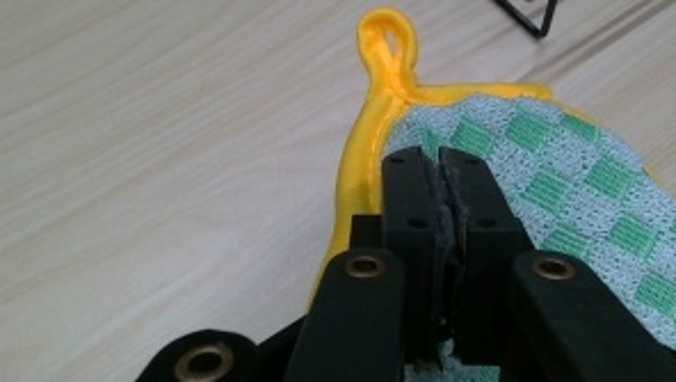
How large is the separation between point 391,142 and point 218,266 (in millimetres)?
119

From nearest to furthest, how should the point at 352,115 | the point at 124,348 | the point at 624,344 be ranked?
the point at 624,344
the point at 124,348
the point at 352,115

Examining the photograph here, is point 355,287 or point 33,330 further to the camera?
point 33,330

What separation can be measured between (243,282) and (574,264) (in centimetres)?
16.9

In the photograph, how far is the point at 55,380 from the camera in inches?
8.49

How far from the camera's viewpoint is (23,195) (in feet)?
0.844

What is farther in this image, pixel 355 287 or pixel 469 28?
pixel 469 28

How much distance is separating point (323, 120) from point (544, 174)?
0.136 meters

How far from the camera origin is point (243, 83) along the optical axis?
0.265 metres

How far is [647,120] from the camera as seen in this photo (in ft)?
0.717

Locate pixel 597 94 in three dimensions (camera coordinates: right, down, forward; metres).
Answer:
(0.126, -0.047, 0.228)

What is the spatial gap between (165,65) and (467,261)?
0.245 m

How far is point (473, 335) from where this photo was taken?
82 mm

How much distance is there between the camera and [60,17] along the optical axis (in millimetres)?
310

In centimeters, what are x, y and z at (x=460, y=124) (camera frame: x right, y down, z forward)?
(3.5, -1.9, 13.7)

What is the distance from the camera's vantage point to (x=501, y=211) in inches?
3.31

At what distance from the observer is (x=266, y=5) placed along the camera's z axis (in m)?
0.288

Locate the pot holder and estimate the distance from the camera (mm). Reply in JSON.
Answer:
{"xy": [576, 200], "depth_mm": 127}
